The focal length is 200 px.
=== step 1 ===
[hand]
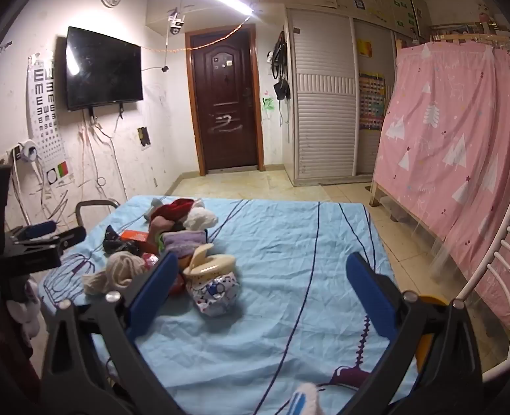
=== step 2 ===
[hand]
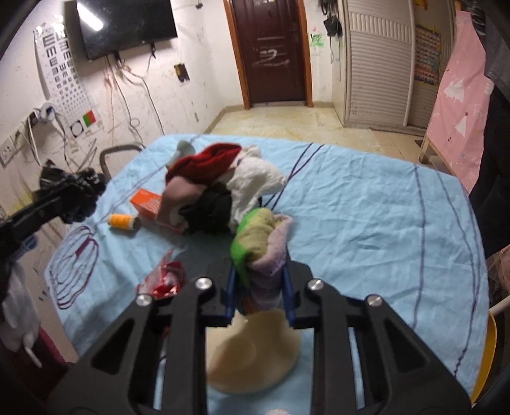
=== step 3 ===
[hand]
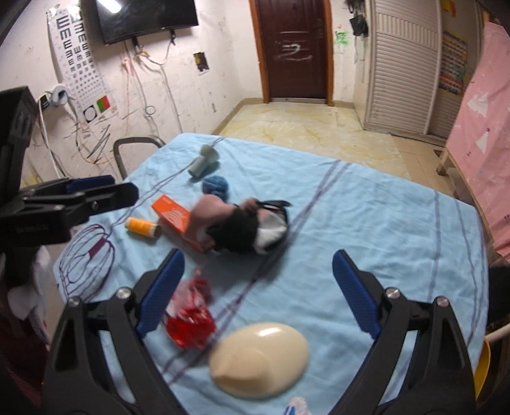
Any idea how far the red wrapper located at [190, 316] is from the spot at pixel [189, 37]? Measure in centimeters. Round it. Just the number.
191
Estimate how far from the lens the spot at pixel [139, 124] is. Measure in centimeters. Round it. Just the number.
100
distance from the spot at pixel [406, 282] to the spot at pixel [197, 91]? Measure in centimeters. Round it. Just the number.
187
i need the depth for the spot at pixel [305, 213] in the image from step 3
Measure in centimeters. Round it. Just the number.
22
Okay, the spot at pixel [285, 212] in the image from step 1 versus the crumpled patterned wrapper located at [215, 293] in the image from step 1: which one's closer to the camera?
crumpled patterned wrapper located at [215, 293] in the image from step 1
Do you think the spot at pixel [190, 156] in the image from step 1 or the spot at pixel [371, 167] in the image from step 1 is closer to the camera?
spot at pixel [371, 167] in the image from step 1
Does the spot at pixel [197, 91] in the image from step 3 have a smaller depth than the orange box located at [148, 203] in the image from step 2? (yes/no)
no
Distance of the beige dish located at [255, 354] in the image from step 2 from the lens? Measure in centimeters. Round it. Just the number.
10
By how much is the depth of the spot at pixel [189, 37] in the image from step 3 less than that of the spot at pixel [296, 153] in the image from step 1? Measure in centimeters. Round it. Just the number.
94
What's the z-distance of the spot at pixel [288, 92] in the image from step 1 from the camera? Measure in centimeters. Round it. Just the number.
180
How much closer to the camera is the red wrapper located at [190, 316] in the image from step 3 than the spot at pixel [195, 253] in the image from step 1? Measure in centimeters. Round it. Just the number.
9
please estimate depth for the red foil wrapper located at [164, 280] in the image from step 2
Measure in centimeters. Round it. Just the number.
12
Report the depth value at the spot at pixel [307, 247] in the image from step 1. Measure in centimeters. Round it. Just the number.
30
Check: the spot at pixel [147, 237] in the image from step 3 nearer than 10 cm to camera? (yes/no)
no
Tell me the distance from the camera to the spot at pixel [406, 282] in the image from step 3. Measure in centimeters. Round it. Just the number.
14
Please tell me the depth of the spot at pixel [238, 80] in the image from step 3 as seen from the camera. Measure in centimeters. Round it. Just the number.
225
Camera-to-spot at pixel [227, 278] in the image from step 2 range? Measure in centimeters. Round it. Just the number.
8
